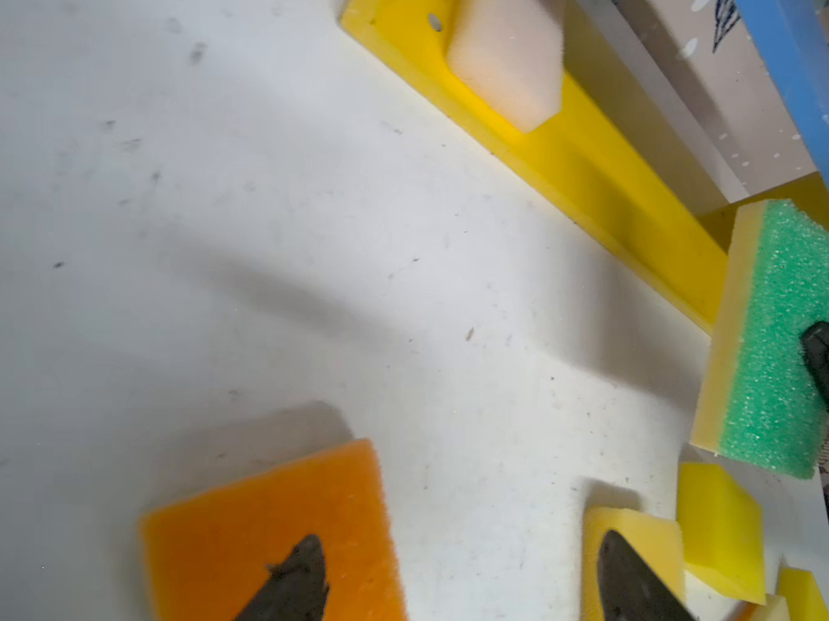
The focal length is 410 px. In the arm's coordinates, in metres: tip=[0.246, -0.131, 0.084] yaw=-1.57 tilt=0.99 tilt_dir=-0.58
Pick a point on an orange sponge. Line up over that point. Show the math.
Orange sponge: pixel (216, 538)
Where the gripper would land: (340, 521)
Error right in the image ≈ -0.037 m
Error up in the image ≈ -0.001 m
Image right, in the arm's axes = (cos(yaw), sin(yaw)) = (cos(-1.57), sin(-1.57)) = (0.001, -1.000)
Image up, in the arm's axes = (-sin(yaw), cos(yaw)) = (1.000, 0.001)
Move = error right × image right + error up × image up = -0.037 × (0.001, -1.000) + (-0.001) × (1.000, 0.001) = (-0.001, 0.037) m
New position = tip + move = (0.246, -0.131) + (-0.001, 0.037) = (0.245, -0.094) m
Distance to move = √((-0.001)² + 0.037²) = 0.037 m
Lined up already (within 0.02 m)? 0.037 ≥ 0.02, so no
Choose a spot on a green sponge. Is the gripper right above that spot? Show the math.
Green sponge: pixel (760, 419)
Where the gripper would land: (340, 521)
Error right in the image ≈ 0.169 m
Error up in the image ≈ 0.034 m
Image right, in the arm's axes = (cos(yaw), sin(yaw)) = (cos(-1.57), sin(-1.57)) = (0.001, -1.000)
Image up, in the arm's axes = (-sin(yaw), cos(yaw)) = (1.000, 0.001)
Move = error right × image right + error up × image up = 0.169 × (0.001, -1.000) + 0.034 × (1.000, 0.001) = (0.034, -0.169) m
New position = tip + move = (0.246, -0.131) + (0.034, -0.169) = (0.280, -0.300) m
Distance to move = √(0.034² + (-0.169)²) = 0.172 m
Lined up (within 0.02 m)? 0.172 ≥ 0.02, so no
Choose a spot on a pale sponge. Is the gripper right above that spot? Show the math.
Pale sponge: pixel (504, 56)
Where the gripper would land: (340, 521)
Error right in the image ≈ 0.070 m
Error up in the image ≈ 0.220 m
Image right, in the arm's axes = (cos(yaw), sin(yaw)) = (cos(-1.57), sin(-1.57)) = (0.001, -1.000)
Image up, in the arm's axes = (-sin(yaw), cos(yaw)) = (1.000, 0.001)
Move = error right × image right + error up × image up = 0.070 × (0.001, -1.000) + 0.220 × (1.000, 0.001) = (0.220, -0.070) m
New position = tip + move = (0.246, -0.131) + (0.220, -0.070) = (0.466, -0.201) m
Distance to move = √(0.220² + (-0.070)²) = 0.231 m
Lined up (within 0.02 m)? 0.231 ≥ 0.02, so no
